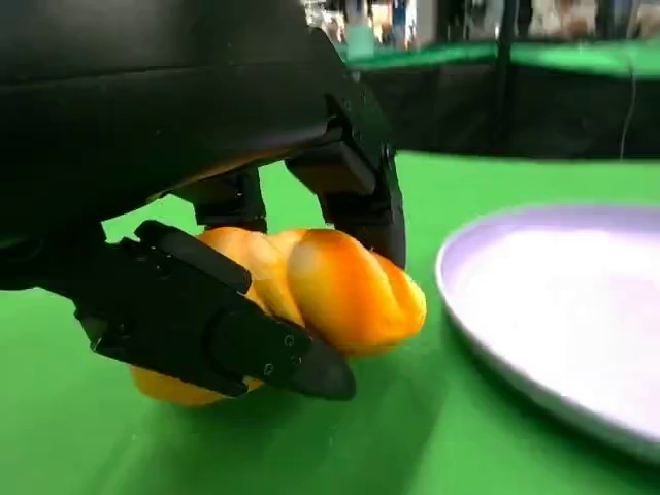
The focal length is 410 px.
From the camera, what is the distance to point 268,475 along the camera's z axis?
5.22 inches

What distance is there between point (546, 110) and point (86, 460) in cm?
81.9

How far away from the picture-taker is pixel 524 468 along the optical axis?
0.424ft

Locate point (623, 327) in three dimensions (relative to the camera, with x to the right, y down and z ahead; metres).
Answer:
(0.135, 0.037, 0.188)

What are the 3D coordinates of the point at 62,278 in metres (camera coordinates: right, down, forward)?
(-0.049, 0.005, 0.072)

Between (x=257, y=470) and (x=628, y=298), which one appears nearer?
(x=257, y=470)

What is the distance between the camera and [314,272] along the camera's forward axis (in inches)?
4.85

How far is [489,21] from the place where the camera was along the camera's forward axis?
1215mm

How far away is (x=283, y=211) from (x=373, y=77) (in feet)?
1.789

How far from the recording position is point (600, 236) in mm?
249

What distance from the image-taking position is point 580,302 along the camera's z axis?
0.208 m

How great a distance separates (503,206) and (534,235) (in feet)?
0.344

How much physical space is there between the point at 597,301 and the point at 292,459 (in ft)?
0.561

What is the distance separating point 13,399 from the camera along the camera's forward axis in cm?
17.3

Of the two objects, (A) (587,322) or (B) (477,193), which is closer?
(A) (587,322)

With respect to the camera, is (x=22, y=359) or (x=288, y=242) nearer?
(x=288, y=242)

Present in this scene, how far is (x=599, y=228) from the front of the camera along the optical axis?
0.825ft
